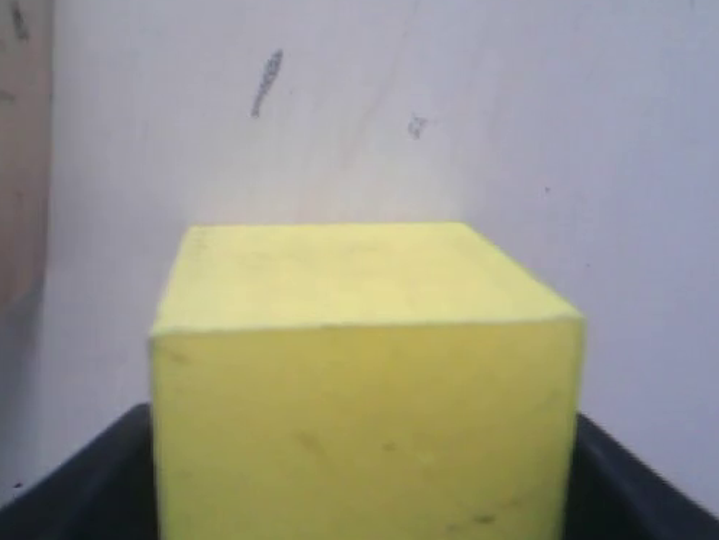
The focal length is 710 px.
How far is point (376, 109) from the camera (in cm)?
14.8
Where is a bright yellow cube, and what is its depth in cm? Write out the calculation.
Position in the image: (366, 382)
Edge pixels: (156, 436), (572, 436)
Size in pixels = 572 - 156 = 416 px
True size ≈ 5.6 cm
Distance from the camera = focal length · true size / size in pixels = 710 · 5.6 / 416 = 9.6 cm
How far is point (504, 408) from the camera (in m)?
0.097
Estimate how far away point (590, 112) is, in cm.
15.5
